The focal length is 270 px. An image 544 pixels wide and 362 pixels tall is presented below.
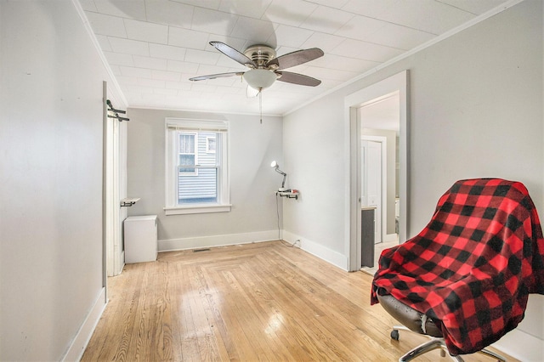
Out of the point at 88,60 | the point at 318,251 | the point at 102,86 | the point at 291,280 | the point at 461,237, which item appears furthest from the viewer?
the point at 318,251

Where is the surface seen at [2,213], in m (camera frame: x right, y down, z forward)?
(-0.98, 0.12, 0.98)

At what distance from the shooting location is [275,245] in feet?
15.4

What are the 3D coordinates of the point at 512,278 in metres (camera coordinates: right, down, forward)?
(1.27, 0.51, 1.42)

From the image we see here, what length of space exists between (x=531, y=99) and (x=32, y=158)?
2768mm

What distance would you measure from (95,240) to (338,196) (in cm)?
271

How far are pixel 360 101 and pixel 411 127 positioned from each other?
77 cm

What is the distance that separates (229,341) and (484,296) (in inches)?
64.6

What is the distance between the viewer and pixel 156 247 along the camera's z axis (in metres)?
4.13

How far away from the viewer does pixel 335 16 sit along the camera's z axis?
1.88 meters

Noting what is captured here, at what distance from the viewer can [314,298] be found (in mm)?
2650

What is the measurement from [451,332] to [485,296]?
0.27 meters

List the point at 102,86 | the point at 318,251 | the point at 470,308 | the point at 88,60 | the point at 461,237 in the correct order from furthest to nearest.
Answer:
the point at 318,251 > the point at 102,86 > the point at 88,60 > the point at 461,237 > the point at 470,308

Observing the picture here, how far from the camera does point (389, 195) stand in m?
5.42

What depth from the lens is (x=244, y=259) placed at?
392 cm

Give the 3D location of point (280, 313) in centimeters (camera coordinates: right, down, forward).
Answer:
(8, 117, 236)

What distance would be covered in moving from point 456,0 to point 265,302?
109 inches

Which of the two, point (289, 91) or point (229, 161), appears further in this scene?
point (229, 161)

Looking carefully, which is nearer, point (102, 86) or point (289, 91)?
point (102, 86)

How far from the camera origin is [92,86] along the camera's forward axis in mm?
2191

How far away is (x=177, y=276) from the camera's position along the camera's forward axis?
10.7 ft

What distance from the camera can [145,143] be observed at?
4.28m

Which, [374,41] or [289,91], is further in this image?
[289,91]
